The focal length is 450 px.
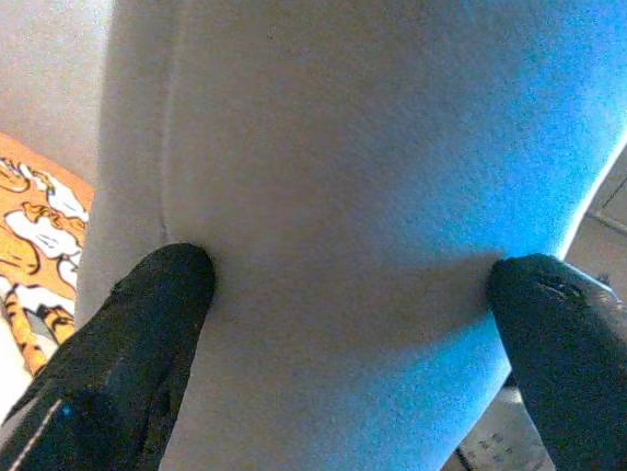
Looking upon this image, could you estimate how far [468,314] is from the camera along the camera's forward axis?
0.301ft

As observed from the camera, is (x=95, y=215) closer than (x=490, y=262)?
No

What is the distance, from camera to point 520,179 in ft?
0.264

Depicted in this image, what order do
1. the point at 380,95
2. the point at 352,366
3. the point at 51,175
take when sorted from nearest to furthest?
the point at 380,95 < the point at 352,366 < the point at 51,175

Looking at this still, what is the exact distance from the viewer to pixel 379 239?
0.268ft

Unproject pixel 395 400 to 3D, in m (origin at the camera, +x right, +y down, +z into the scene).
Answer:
(0.018, 0.036, 0.097)

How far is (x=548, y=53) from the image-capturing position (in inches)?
2.82

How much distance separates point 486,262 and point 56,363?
0.075m

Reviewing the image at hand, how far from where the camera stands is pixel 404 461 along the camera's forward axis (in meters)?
0.103

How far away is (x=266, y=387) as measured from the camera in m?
0.096

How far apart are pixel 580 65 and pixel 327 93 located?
4.2cm

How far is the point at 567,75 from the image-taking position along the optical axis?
2.90 inches

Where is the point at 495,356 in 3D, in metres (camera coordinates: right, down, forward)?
(0.040, 0.027, 0.099)

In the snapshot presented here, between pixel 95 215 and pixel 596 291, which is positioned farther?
pixel 95 215

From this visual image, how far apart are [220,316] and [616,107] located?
0.086m

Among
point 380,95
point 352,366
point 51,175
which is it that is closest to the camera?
point 380,95

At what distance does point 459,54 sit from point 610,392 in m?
0.055

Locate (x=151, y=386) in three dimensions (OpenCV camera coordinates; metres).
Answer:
(-0.024, 0.022, 0.066)

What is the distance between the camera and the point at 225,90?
3.06 inches

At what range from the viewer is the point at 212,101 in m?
0.079

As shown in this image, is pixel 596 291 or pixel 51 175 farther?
pixel 51 175

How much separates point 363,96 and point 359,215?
0.067ft

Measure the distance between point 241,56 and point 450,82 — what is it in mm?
35
